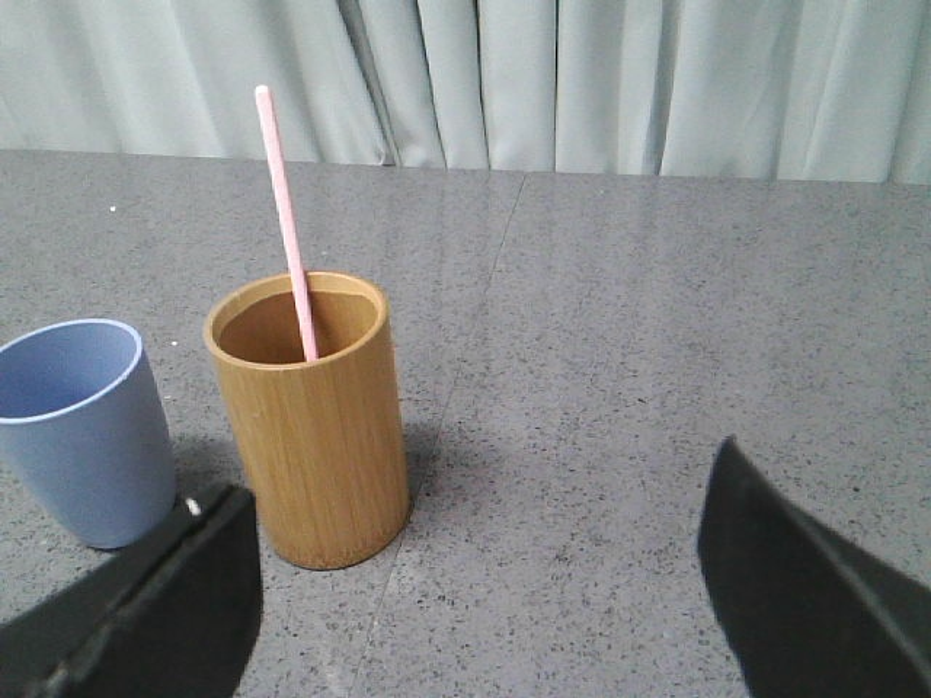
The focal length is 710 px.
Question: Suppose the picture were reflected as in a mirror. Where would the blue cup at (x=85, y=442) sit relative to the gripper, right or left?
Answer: right

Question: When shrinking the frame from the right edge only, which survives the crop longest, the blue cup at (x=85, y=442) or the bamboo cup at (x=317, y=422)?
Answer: the blue cup

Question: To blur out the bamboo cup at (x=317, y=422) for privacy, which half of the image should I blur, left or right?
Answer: left

